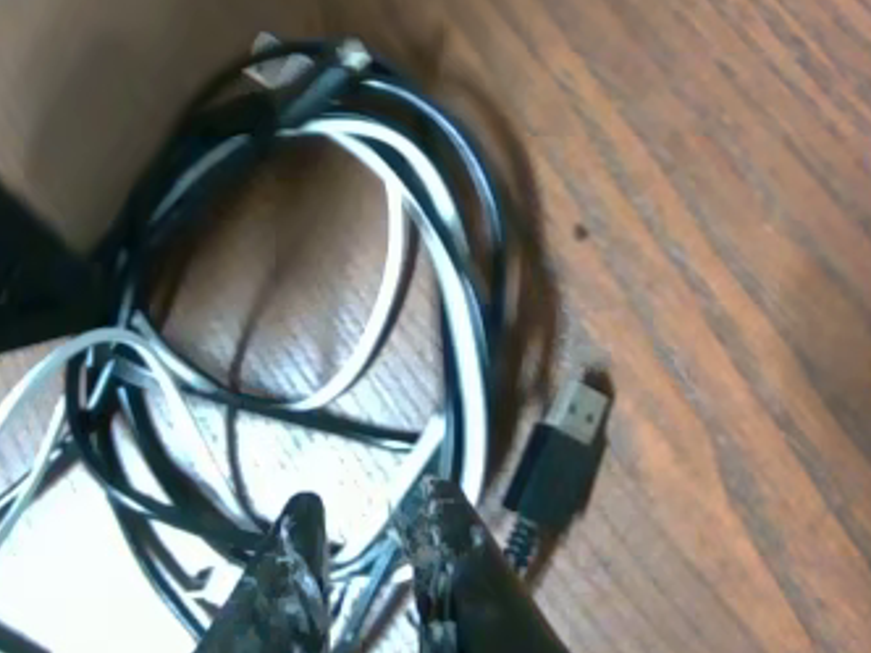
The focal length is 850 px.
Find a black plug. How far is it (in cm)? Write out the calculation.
Position in the image: (549, 491)
Edge pixels: (520, 463), (588, 491)
Span in pixels = √((588 - 520)² + (491 - 463)²) = 74 px
Real span ≈ 1.7 cm
Distance = focal length × real span / span in pixels = 850 × 1.7 / 74 = 19.5 cm
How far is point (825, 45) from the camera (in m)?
0.194
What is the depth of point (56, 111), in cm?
25.9
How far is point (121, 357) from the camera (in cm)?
23.6
